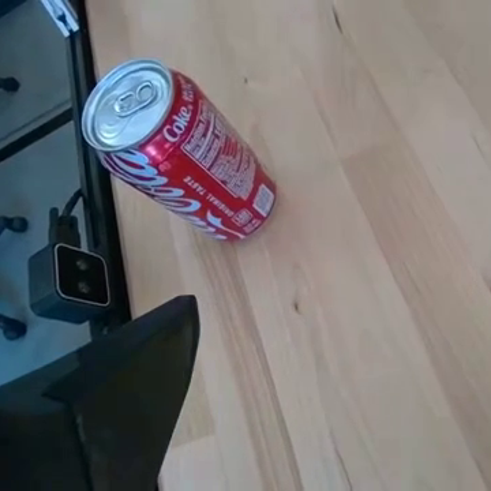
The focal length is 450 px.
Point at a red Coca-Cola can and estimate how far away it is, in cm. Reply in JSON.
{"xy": [172, 149], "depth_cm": 22.1}
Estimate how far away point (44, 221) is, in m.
1.615
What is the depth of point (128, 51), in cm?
43.8
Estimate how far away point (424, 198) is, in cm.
28.3
